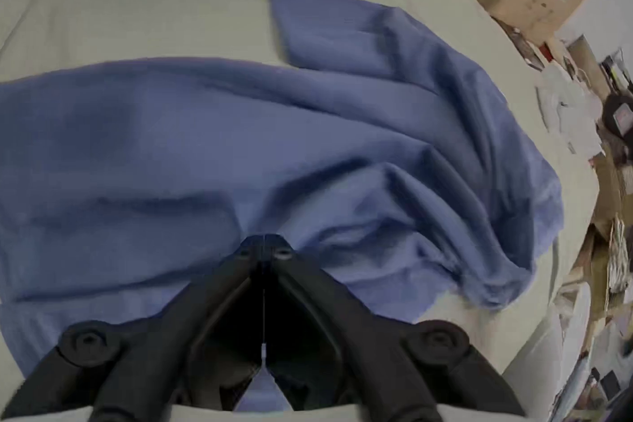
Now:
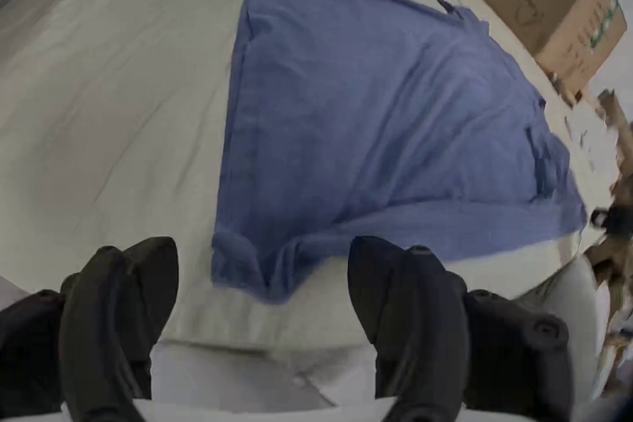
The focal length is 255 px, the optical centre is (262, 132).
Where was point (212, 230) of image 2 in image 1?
moved
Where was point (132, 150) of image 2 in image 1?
out of view
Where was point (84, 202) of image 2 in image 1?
out of view
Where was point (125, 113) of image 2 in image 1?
out of view
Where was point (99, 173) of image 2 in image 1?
out of view
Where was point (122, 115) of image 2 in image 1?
out of view
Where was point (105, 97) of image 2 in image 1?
out of view
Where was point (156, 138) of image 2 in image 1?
out of view
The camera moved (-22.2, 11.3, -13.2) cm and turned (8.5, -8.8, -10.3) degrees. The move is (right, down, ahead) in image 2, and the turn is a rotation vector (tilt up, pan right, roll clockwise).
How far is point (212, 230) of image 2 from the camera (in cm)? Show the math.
In image 1: it moved, so can't triangulate
Depth by eye ≈ 16.0 cm
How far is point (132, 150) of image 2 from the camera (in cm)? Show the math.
In image 1: out of view, so can't triangulate
Depth by eye ≈ 18.5 cm
